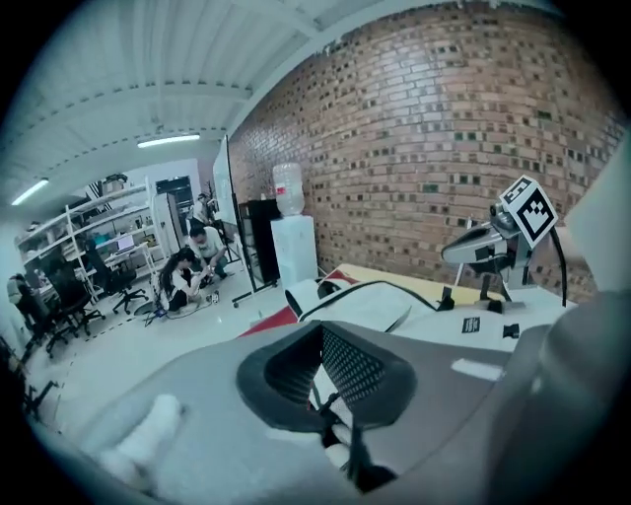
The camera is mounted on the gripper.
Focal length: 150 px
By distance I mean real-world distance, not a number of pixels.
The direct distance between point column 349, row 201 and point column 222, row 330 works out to 157 centimetres.
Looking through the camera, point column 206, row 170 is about 302 centimetres away.
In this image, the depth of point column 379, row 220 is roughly 101 centimetres.
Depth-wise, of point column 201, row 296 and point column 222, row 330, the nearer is point column 222, row 330.
